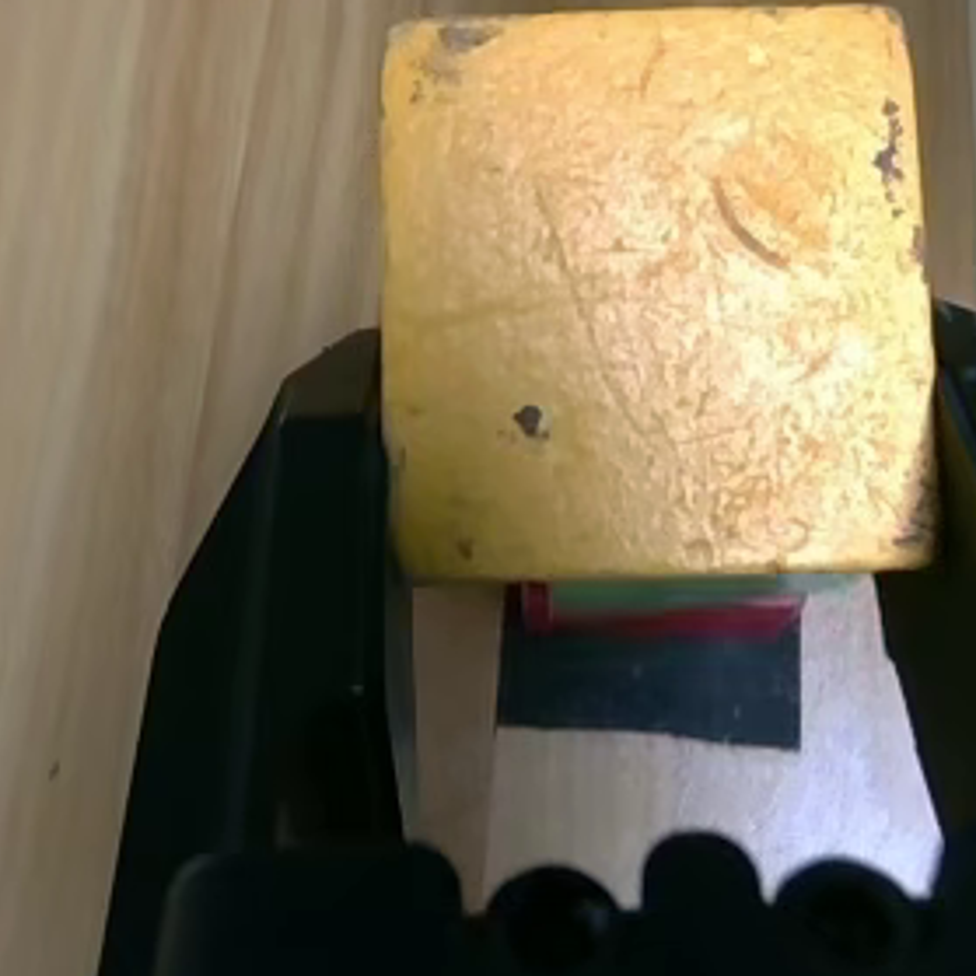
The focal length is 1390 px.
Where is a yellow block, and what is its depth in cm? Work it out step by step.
Position in the image: (652, 292)
Edge pixels: (645, 12), (665, 579)
Apparent size = √((665 - 645)² + (579 - 12)²) = 567 px
Real size ≈ 4.2 cm
Depth = focal length × real size / apparent size = 1390 × 4.2 / 567 = 10.3 cm
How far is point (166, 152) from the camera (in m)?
0.270
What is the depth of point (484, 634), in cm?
23.2
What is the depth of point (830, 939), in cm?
6.3
